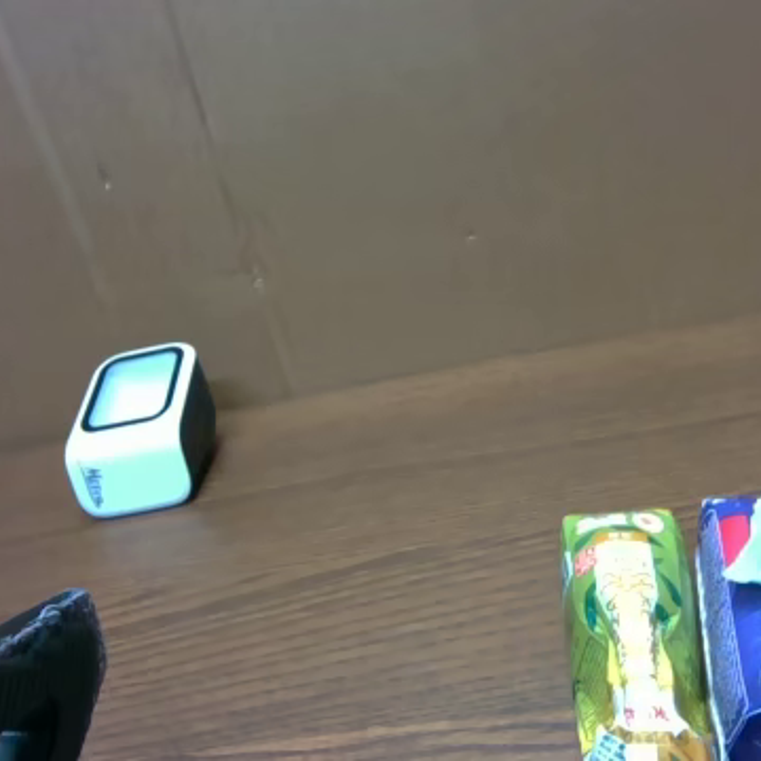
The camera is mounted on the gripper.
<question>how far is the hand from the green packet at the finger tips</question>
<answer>20.5 cm</answer>
